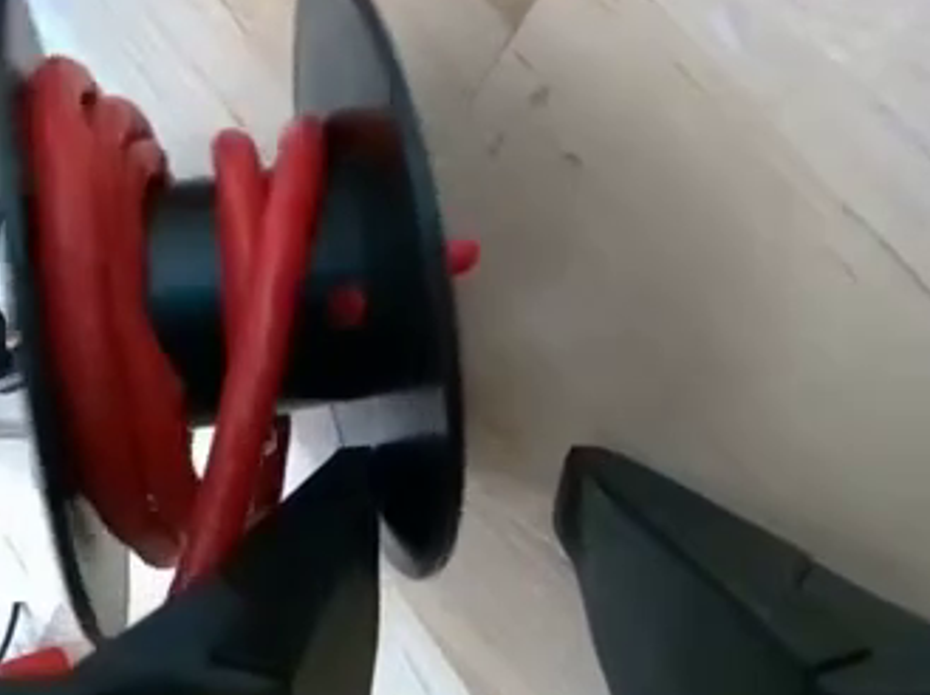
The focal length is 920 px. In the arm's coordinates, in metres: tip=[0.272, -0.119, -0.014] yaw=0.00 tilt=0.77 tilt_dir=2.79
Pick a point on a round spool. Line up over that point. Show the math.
Round spool: pixel (374, 357)
Spot straight below the gripper: (475, 490)
Gap right in the image ≈ 0.003 m
Gap up in the image ≈ 0.019 m
Image right, in the arm's axes = (cos(yaw), sin(yaw)) = (cos(0.00), sin(0.00)) = (1.000, 0.000)
Image up, in the arm's axes = (-sin(yaw), cos(yaw)) = (0.000, 1.000)
Move = gap right × image right + gap up × image up = 0.003 × (1.000, 0.000) + 0.019 × (0.000, 1.000) = (0.003, 0.019) m
Goal = tip + move = (0.272, -0.119) + (0.003, 0.019) = (0.275, -0.100) m
Length of the move = √(0.003² + 0.019²) = 0.019 m
Lined up before moving (within 0.02 m)? 0.019 < 0.02, so yes
